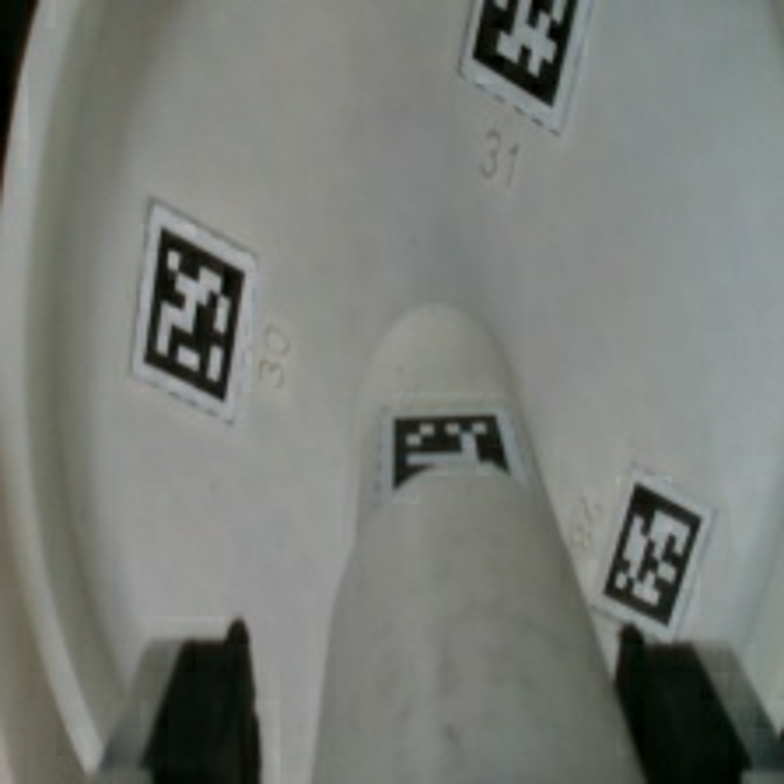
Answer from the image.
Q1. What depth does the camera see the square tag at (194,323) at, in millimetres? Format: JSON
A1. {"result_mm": 137}

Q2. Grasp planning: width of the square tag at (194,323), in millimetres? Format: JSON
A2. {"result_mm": 26}

